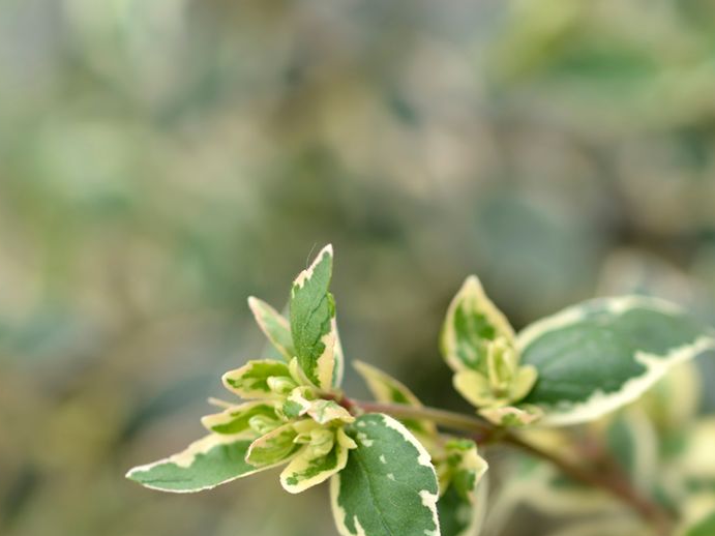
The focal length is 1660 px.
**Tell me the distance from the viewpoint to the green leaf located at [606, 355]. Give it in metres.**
0.253

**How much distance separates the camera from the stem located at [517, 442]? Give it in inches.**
9.9

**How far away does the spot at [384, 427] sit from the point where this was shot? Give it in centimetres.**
22.4

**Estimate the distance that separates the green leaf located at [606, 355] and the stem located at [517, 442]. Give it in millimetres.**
19

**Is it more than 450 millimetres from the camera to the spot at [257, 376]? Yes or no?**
no

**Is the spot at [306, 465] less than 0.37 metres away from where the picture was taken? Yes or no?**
yes

